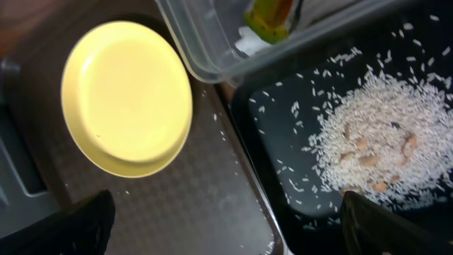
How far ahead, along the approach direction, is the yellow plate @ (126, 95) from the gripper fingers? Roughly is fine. 21cm
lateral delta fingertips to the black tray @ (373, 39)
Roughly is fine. 14cm right
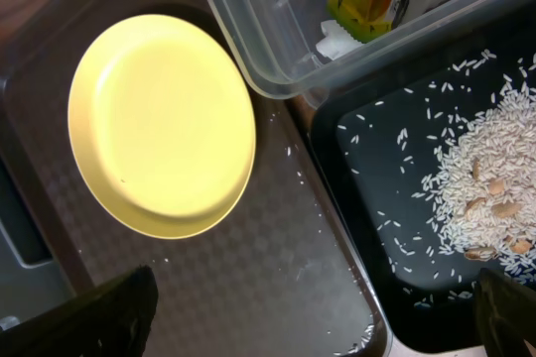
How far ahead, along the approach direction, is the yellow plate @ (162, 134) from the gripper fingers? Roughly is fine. 20cm
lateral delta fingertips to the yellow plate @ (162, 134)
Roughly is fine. 13cm left
